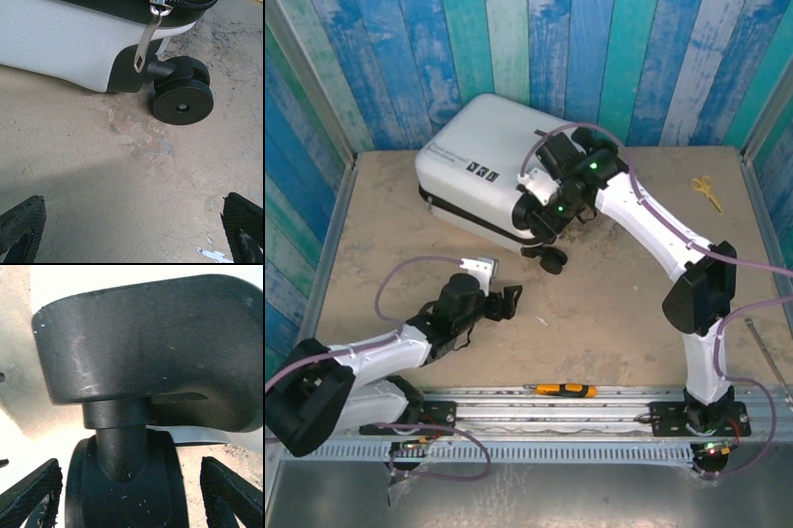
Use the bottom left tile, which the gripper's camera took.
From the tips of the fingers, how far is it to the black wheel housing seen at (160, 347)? About 6.0 cm straight-line.
